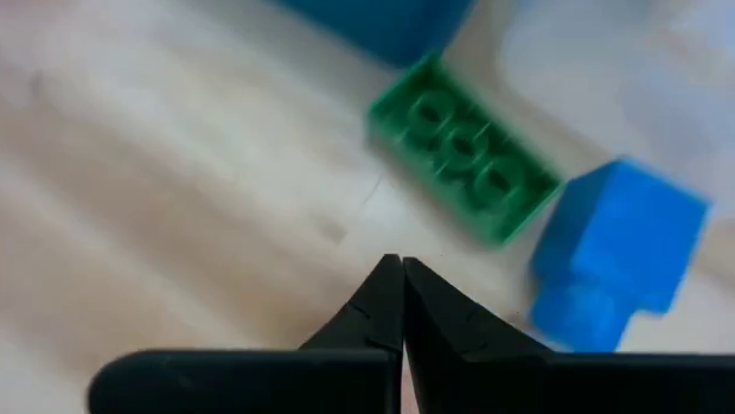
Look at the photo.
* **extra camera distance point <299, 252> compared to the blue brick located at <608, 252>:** 3.2 centimeters
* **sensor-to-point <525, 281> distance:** 14.4 centimeters
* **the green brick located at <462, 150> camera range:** 13.4 centimeters
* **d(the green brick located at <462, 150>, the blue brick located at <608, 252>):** 5.4 centimeters
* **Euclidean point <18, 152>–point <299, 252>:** 11.9 centimeters
